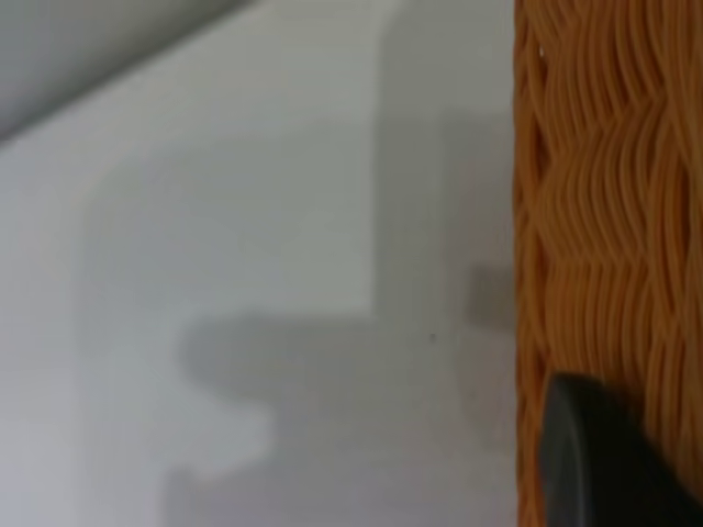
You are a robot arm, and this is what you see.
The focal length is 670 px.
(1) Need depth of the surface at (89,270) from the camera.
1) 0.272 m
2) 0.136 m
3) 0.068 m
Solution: 1)
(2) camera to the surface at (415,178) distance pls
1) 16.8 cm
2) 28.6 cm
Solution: 2)
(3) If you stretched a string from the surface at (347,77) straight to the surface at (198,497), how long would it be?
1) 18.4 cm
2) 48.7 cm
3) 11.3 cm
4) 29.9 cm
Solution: 1)
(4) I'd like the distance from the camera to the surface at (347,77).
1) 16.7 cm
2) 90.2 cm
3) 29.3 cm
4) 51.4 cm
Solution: 3)
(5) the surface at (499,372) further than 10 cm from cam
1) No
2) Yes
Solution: 2)
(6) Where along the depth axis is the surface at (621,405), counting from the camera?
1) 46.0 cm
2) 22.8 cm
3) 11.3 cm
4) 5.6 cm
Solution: 3)
